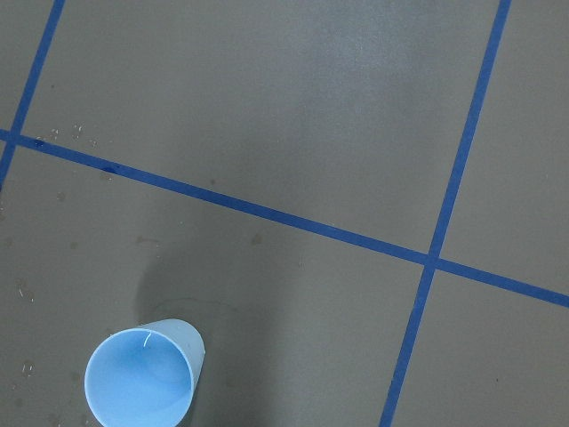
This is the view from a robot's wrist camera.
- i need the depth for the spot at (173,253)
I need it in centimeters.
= 36.7
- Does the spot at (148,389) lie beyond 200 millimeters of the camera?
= yep
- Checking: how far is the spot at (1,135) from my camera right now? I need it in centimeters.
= 37.6
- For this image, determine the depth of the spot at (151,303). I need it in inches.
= 14.4
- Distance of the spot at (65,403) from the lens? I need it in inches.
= 14.4
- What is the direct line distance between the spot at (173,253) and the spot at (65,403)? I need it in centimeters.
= 16.5
